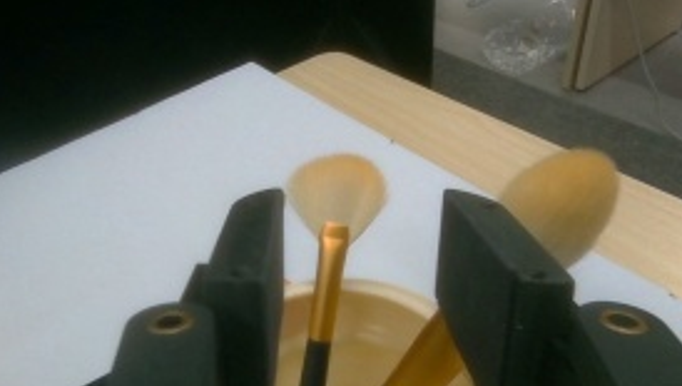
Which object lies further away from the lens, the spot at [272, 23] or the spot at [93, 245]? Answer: That's the spot at [272, 23].
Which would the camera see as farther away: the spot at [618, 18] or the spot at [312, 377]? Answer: I think the spot at [618, 18].
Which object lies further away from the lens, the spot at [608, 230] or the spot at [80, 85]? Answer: That's the spot at [80, 85].
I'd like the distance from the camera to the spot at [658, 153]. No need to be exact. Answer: I'd estimate 138 cm.
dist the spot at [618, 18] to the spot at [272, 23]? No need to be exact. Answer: ~100 cm
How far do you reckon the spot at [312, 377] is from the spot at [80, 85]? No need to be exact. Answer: 78 cm or so.
